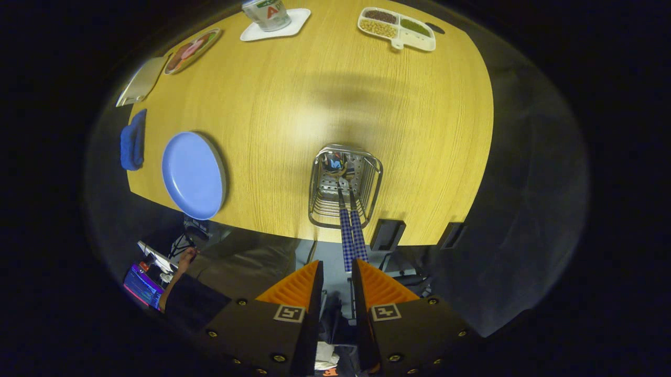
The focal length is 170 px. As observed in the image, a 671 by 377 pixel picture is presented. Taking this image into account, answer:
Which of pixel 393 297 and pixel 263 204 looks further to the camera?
pixel 263 204

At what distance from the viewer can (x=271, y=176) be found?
28.7 centimetres

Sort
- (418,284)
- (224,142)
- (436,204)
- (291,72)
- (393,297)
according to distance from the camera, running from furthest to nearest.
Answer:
(418,284)
(436,204)
(224,142)
(291,72)
(393,297)

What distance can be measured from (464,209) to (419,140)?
0.720 feet

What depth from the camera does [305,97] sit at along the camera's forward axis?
23.2 centimetres

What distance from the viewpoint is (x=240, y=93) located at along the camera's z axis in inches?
8.58

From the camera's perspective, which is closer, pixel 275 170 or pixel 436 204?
pixel 275 170

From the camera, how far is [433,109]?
0.772 ft

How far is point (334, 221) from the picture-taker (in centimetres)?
32.9

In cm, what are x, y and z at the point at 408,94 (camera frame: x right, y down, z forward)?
(11.7, -19.7, 22.7)

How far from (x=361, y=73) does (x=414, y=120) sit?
13.0cm

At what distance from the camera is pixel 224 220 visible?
0.322 m

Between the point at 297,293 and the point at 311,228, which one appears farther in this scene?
the point at 311,228

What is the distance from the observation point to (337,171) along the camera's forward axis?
0.266 metres

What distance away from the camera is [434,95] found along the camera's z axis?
0.222m

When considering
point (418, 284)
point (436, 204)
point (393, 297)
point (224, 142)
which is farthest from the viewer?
point (418, 284)

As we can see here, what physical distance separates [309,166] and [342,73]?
19.4 cm

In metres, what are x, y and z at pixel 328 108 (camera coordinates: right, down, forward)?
(-0.017, -0.159, 0.241)

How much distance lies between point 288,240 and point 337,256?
2.602 ft

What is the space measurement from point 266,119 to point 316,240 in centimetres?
28.3

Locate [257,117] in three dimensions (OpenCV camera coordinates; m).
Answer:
(-0.140, -0.154, 0.241)

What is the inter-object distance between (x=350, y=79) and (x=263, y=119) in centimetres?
16.4

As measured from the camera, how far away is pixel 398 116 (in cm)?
24.5
